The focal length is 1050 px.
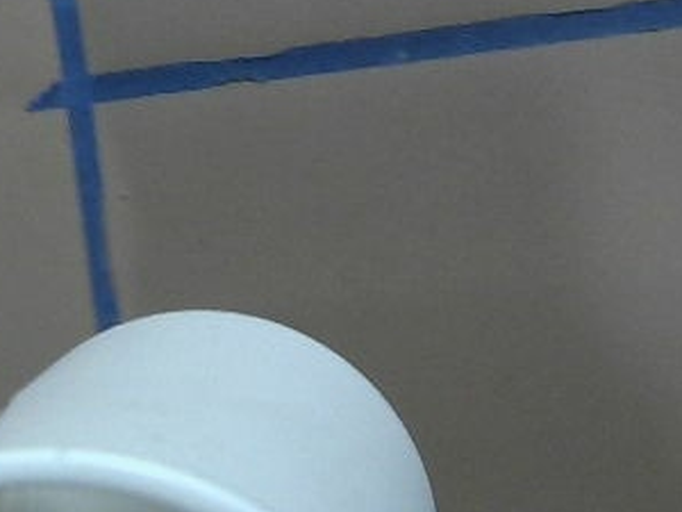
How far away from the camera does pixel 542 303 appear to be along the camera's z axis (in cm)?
34.0

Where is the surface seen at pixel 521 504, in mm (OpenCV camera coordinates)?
(59, 80, 354)

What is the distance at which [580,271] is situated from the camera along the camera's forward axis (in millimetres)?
336

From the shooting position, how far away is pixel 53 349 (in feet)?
1.233

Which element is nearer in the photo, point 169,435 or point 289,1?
point 169,435

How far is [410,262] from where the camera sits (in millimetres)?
346

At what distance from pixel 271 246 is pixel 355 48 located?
7.2 centimetres

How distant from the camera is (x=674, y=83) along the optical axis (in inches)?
12.57

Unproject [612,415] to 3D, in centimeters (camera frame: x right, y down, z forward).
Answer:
(8.6, 5.0, 34.3)

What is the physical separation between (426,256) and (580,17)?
0.090 m

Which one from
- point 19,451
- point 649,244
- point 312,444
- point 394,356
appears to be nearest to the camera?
point 19,451

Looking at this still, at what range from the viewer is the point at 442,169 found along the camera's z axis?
13.31 inches

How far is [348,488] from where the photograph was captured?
0.528 ft

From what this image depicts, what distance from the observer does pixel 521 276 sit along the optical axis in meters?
0.340

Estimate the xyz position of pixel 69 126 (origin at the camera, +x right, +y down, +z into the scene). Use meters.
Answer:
(-0.094, -0.045, 0.359)

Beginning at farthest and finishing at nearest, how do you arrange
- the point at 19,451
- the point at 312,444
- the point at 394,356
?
the point at 394,356, the point at 312,444, the point at 19,451

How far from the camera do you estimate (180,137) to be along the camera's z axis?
35.3 cm

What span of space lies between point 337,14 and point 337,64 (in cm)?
1.6

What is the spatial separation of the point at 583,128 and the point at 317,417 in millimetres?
185

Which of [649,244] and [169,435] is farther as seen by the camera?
[649,244]

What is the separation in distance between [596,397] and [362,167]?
0.343 feet

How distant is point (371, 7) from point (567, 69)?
0.065m

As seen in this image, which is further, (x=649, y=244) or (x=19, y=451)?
(x=649, y=244)
